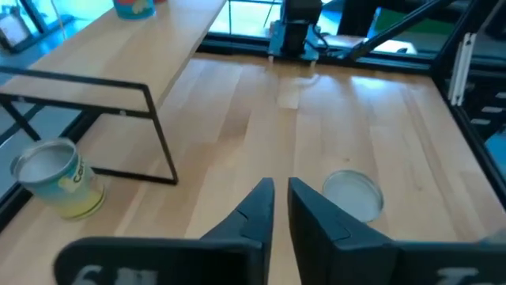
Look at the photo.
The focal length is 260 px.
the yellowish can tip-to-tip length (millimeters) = 112
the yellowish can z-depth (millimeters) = 291
